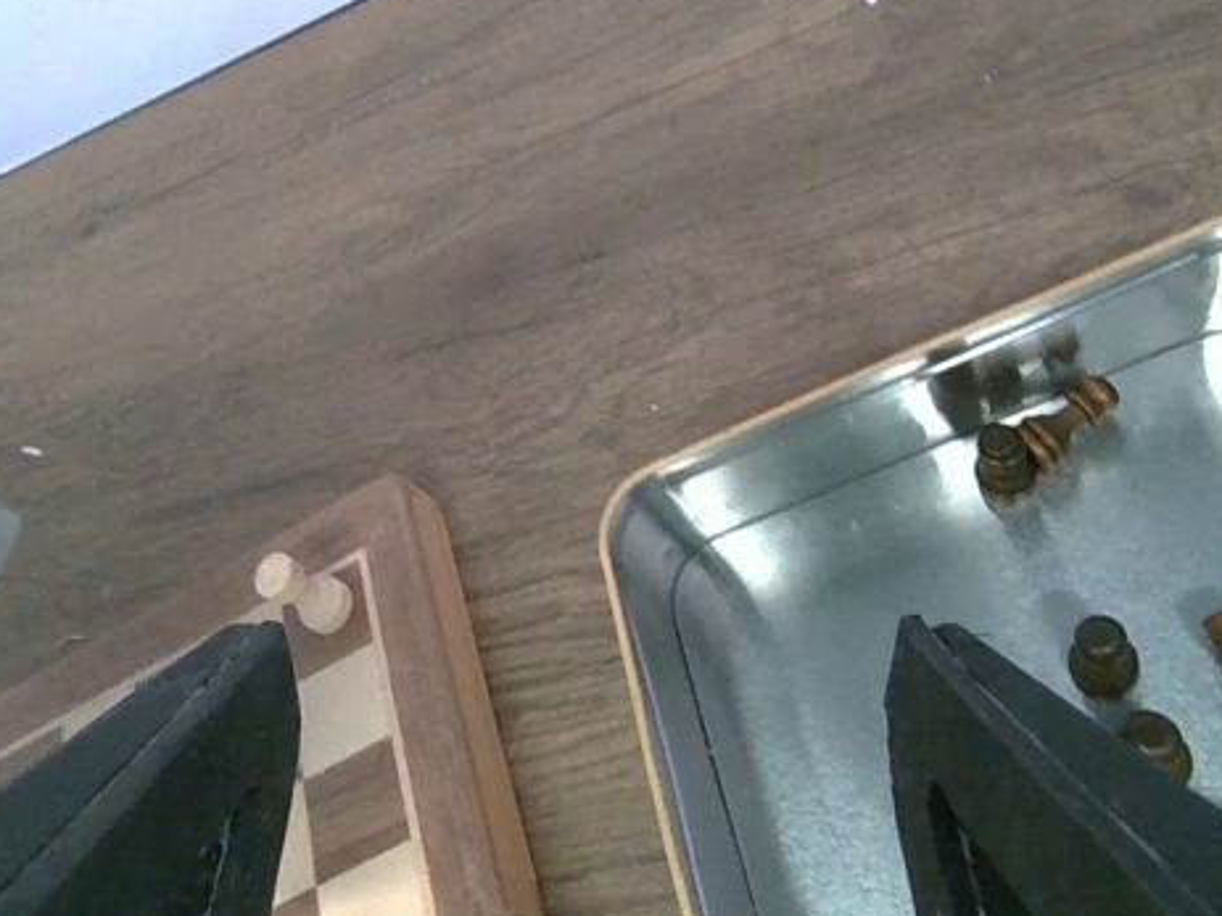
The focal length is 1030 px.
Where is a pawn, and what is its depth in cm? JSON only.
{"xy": [323, 597], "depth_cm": 31.6}
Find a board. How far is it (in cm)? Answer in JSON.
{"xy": [405, 835], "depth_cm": 27.5}
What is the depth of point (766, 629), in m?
0.29
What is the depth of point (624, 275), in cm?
38.5
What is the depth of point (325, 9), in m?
0.62
